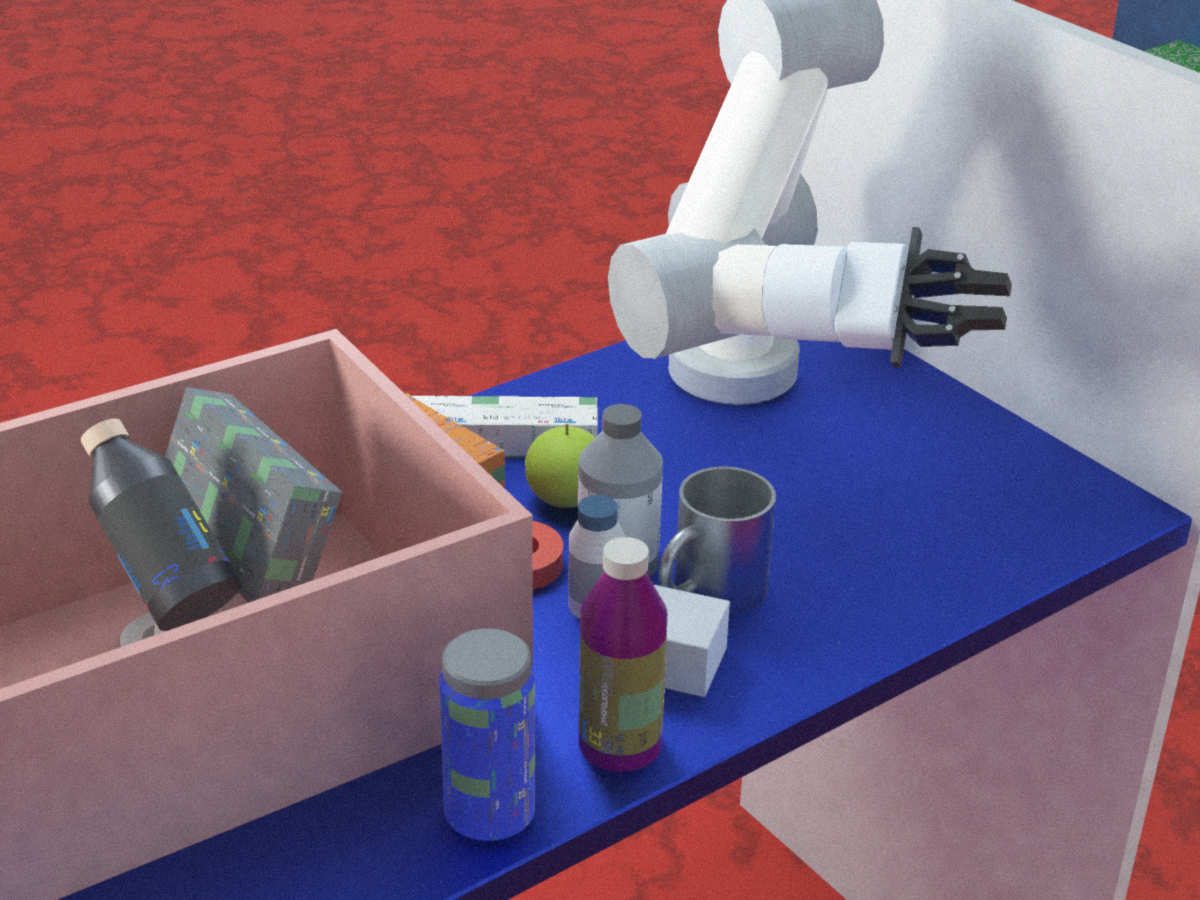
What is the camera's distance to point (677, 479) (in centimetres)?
161.4

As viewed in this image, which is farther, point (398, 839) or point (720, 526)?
point (720, 526)

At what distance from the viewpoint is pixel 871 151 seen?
175.9 cm

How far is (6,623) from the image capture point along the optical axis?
1.426 meters

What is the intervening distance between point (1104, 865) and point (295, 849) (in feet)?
2.975

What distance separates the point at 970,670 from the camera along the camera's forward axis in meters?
1.883

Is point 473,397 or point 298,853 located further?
point 473,397

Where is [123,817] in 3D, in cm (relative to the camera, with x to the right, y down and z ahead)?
(-30.4, 23.5, 119.6)

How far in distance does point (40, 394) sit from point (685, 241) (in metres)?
1.949

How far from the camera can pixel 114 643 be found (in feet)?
4.625

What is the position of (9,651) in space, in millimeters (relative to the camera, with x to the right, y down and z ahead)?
(-442, 151, 1400)

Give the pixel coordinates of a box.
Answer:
[252, 492]

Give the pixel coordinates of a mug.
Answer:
[721, 543]

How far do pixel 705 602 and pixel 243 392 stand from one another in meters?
0.391

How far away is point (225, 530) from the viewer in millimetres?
1309

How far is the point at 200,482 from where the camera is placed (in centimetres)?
134.6

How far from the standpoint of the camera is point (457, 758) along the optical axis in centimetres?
120.8

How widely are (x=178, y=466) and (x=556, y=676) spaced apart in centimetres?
31.9

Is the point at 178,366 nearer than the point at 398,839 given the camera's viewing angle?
No
